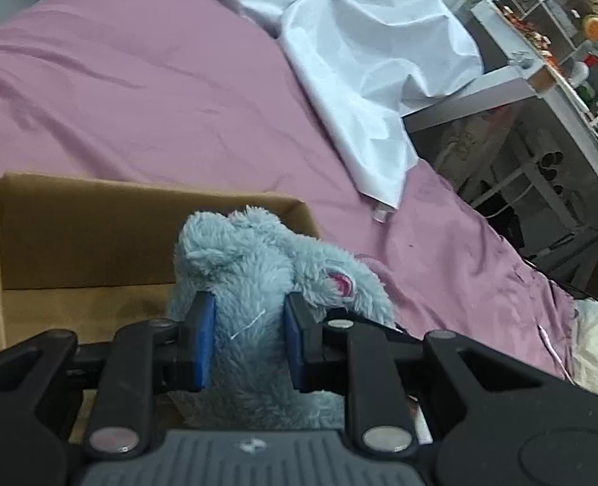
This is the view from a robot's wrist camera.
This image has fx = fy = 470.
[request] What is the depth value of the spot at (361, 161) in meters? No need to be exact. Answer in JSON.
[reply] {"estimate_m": 0.47}
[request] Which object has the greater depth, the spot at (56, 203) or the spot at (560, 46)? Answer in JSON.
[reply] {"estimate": "spot at (560, 46)"}
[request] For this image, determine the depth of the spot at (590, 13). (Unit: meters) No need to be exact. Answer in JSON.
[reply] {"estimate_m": 0.73}
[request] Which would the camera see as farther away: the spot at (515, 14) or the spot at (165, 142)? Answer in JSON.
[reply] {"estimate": "spot at (515, 14)"}
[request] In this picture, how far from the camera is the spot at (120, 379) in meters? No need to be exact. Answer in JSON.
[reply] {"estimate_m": 0.08}
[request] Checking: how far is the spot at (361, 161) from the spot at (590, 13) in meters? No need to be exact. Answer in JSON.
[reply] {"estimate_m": 0.70}
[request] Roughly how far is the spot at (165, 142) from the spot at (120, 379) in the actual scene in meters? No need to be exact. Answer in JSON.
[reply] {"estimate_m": 0.28}
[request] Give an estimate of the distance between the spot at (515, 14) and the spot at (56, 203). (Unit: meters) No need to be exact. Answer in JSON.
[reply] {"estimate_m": 0.90}
